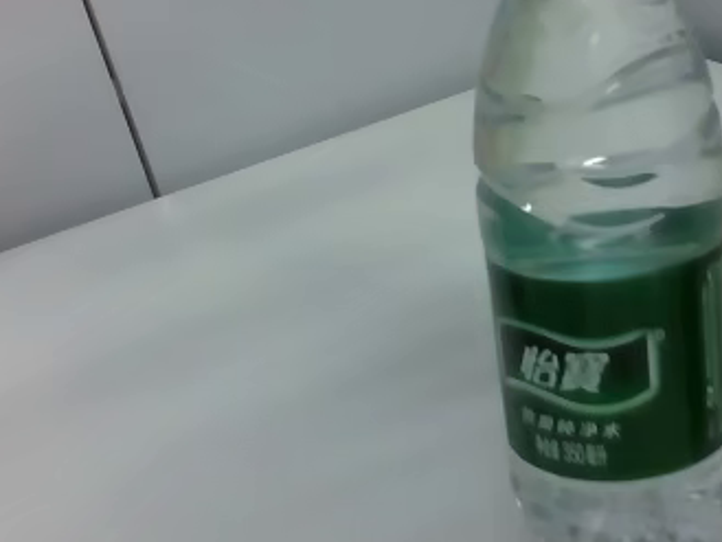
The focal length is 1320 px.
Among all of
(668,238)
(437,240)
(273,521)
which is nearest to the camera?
(668,238)

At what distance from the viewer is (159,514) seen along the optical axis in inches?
19.78

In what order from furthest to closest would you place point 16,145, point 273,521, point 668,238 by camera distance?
point 16,145, point 273,521, point 668,238

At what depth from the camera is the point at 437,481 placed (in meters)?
0.472

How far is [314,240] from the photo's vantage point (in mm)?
716

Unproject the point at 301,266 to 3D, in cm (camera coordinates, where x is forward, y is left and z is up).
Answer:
(68.8, 3.0, 0.2)

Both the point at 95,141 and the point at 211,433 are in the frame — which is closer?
the point at 211,433

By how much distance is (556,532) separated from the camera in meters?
0.361

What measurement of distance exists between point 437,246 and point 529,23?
1.171 ft

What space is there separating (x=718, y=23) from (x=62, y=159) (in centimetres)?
42.3

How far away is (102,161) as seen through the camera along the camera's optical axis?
848mm

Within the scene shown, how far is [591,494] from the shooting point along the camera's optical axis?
1.138 ft

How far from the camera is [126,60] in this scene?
0.833 m

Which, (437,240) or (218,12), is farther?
(218,12)

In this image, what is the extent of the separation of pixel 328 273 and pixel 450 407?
0.170 metres

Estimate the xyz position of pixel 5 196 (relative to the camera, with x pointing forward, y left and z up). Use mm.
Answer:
(835, 214, 46)

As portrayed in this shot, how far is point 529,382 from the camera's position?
34.4cm

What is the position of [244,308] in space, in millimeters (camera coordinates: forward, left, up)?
(656, 56, -18)

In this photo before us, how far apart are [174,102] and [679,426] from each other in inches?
22.47

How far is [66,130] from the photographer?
0.835 meters

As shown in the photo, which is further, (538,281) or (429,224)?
(429,224)

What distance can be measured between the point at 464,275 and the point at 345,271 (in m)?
0.070

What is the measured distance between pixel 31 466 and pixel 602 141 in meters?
0.337
